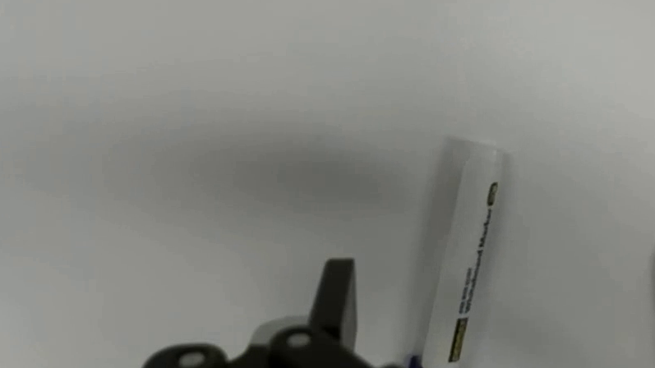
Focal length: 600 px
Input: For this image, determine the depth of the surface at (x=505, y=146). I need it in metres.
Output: 0.233 meters.
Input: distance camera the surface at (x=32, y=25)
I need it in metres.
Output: 0.234 meters.
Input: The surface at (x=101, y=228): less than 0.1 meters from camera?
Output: No.
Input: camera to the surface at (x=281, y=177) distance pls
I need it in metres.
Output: 0.240 meters.
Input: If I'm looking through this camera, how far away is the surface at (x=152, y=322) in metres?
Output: 0.256 meters.
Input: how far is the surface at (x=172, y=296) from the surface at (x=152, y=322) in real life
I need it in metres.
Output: 0.014 meters.
